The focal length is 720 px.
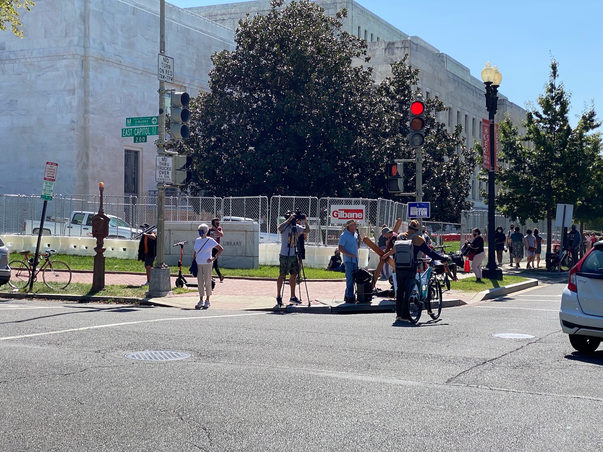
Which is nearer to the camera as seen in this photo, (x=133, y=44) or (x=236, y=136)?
(x=236, y=136)

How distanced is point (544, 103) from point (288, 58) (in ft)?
42.1

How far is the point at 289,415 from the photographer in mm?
6066

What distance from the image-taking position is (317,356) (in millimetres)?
8969

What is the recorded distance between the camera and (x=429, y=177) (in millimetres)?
41875

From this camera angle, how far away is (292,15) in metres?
38.3

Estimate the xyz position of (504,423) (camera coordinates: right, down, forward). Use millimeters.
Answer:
(1664, 1620, 5887)

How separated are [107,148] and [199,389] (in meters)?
46.3

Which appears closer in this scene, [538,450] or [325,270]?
[538,450]

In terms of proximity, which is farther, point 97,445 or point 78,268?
point 78,268

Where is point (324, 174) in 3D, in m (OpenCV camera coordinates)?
(1.19, -2.64, 36.94)

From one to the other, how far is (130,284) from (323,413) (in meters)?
14.0

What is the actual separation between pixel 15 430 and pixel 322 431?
7.84 ft

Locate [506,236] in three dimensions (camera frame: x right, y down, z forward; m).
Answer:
(10.72, 0.53, 37.56)

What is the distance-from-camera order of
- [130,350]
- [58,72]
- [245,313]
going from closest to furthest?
1. [130,350]
2. [245,313]
3. [58,72]

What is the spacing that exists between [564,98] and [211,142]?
18280 millimetres

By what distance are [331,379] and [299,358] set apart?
1.34m

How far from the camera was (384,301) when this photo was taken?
53.2ft

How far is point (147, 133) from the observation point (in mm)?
16859

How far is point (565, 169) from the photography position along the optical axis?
3403 centimetres

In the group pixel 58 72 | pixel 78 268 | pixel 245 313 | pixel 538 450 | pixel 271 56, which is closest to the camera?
pixel 538 450

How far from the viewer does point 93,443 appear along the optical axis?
5.30 metres

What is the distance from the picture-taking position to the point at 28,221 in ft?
109
